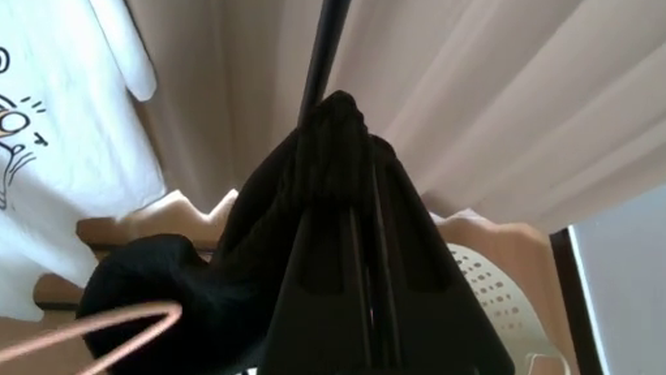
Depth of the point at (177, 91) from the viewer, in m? 0.710 m
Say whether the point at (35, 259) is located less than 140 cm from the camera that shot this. yes
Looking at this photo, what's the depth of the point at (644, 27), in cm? 60.1 cm
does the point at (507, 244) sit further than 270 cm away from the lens no
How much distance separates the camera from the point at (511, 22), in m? 0.605 m
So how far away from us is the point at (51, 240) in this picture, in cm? 67.8 cm
